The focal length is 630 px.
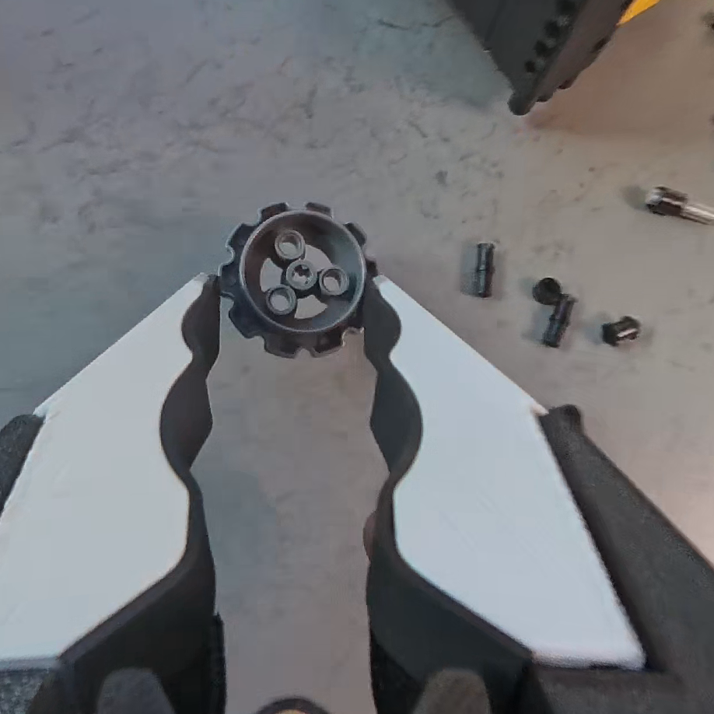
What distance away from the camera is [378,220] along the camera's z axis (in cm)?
19.1

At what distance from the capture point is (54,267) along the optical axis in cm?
17.1

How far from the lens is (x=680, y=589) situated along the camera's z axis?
0.240 ft

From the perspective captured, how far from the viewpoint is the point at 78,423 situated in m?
0.088

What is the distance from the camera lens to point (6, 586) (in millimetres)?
66

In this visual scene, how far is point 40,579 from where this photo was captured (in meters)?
0.067

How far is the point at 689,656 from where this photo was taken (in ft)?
0.219

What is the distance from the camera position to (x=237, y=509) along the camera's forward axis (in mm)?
169

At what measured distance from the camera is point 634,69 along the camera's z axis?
21.7 centimetres
